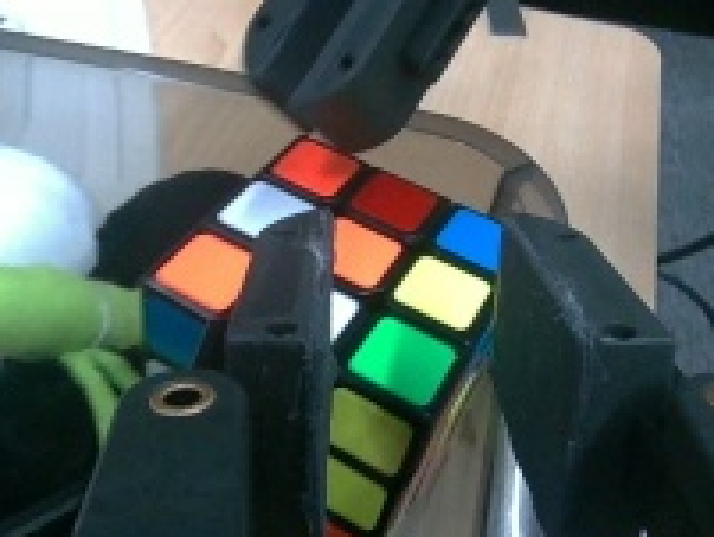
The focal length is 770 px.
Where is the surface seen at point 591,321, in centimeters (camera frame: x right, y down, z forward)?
(2.4, 0.5, 7.8)

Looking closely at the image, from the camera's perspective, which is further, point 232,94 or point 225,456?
point 232,94

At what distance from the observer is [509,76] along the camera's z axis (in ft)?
1.411

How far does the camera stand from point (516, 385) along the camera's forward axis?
9.7cm

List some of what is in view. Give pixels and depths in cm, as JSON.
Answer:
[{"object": "multicoloured puzzle cube", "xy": [357, 311], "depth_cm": 13.9}]

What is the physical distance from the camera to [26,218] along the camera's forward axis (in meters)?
0.192

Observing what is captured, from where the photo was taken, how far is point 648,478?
79mm

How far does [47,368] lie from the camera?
6.36 inches

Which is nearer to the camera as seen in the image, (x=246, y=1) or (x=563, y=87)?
(x=563, y=87)

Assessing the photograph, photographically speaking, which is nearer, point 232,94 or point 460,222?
point 460,222

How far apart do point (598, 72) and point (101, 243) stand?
321 mm

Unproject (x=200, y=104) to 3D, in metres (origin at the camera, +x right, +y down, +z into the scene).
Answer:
(-0.044, -0.046, 0.215)

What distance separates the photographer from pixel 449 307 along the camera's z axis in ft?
0.467

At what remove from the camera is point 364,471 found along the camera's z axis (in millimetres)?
135

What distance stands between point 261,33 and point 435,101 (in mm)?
281

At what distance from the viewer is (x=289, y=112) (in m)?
0.136

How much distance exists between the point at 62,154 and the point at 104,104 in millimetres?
23
